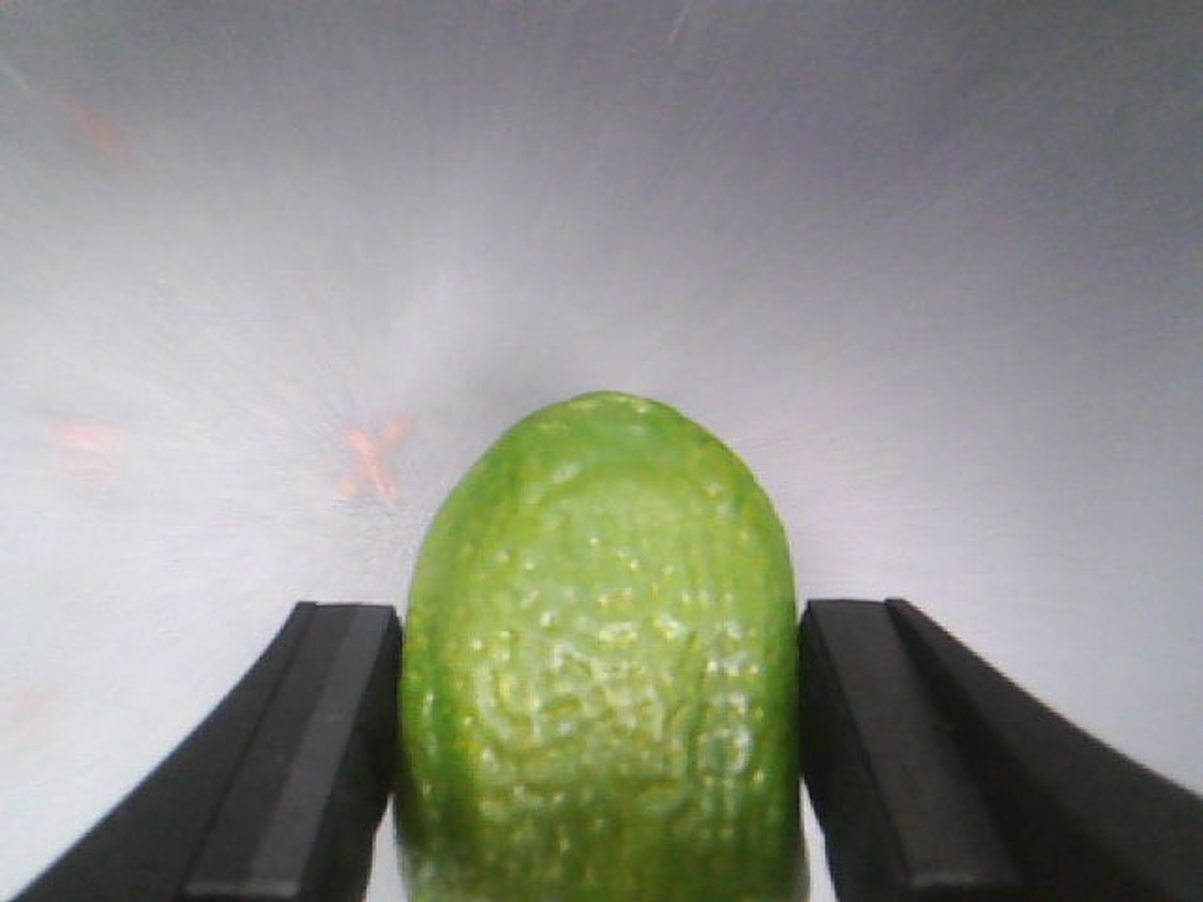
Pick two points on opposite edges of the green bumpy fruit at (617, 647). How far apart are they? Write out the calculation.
Actual size ≈ 4.5 cm
Edge pixels: (405, 647), (796, 647)
Size in the image = 796 - 405 = 391 px
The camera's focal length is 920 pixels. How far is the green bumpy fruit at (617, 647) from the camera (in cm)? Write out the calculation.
Distance = focal length * actual size / size in the image = 920 * 4.5 / 391 = 10.6 cm
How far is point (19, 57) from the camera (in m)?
0.19
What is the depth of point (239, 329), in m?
0.19
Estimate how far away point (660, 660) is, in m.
0.10
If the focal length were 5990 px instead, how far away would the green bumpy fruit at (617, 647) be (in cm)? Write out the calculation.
Distance = focal length * actual size / size in the image = 5990 * 4.5 / 391 = 68.9 cm
